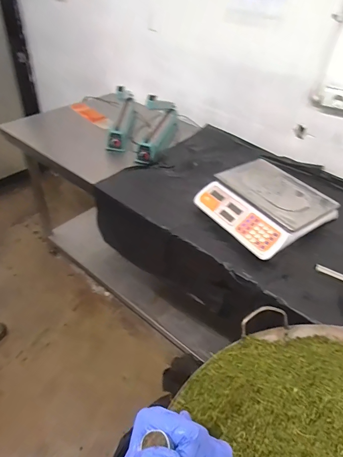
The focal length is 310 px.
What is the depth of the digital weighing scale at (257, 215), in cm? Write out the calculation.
Edges: (193, 199), (339, 207)
Actual size ≈ 47.0 cm
Size in the image = √((339 - 193)² + (207 - 199)²) = 146 px
Depth = focal length · actual size / size in the image = 310 · 47.0 / 146 = 99.8 cm
